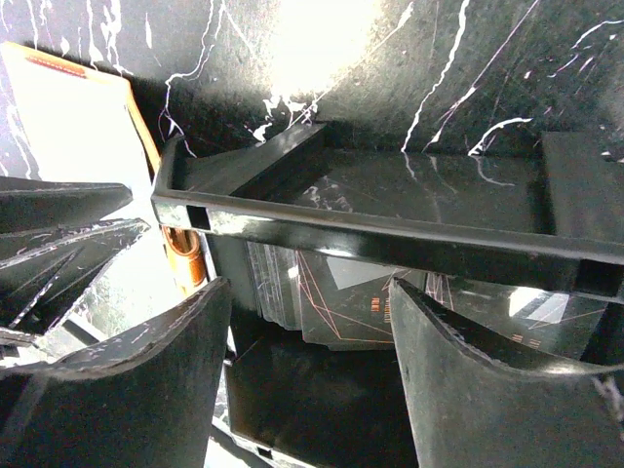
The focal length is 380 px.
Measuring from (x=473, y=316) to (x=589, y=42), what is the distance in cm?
9.5

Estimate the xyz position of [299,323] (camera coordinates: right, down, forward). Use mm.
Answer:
(-8, 40, 179)

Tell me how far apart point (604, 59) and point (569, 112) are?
16mm

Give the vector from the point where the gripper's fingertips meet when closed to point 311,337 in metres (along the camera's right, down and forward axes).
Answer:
(0.000, 0.028, 0.031)

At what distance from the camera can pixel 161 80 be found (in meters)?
0.181

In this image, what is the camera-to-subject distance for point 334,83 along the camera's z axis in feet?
0.486

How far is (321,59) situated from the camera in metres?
0.146

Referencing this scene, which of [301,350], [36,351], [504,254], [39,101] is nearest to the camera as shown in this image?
[504,254]

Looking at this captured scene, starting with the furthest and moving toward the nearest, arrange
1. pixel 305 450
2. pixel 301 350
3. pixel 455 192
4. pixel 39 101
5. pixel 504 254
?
pixel 39 101 → pixel 301 350 → pixel 305 450 → pixel 455 192 → pixel 504 254

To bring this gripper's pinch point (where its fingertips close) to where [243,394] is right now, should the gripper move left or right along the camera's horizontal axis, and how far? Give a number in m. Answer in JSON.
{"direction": "left", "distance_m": 0.032}

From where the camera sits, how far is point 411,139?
147mm

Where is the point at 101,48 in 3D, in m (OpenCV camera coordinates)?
(-0.105, -0.094, 0.186)

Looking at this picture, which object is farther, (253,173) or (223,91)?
(223,91)

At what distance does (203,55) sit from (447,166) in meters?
0.114

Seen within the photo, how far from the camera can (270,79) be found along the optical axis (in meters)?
0.158

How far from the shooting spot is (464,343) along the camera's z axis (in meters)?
0.082

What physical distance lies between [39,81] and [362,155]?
19.5 cm

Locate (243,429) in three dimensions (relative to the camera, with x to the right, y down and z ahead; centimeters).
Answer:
(-3.2, 8.3, 16.5)

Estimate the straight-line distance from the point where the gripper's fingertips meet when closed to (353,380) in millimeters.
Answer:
55

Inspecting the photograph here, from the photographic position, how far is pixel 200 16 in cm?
15.7

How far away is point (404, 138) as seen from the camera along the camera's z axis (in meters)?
0.148

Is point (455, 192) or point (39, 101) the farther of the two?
point (39, 101)

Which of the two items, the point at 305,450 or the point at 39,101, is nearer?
the point at 305,450

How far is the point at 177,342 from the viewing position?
9.0 centimetres

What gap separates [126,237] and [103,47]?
0.096 meters

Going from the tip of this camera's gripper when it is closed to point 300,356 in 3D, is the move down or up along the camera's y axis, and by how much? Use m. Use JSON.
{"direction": "down", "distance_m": 0.039}

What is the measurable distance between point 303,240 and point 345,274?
0.219 ft
